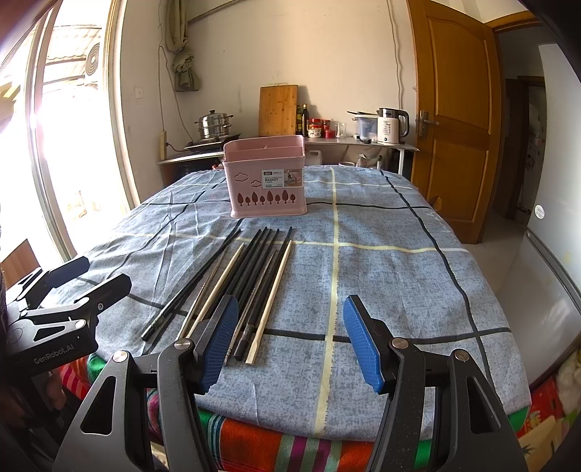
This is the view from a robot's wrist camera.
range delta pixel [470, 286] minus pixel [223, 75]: -49 in
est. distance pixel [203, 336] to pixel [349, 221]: 13 in
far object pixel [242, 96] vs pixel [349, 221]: pixel [242, 96]
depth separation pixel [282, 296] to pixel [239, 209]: 7 in
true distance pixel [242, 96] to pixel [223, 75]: 11 in
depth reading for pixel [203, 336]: 3 in
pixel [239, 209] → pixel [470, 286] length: 16 in
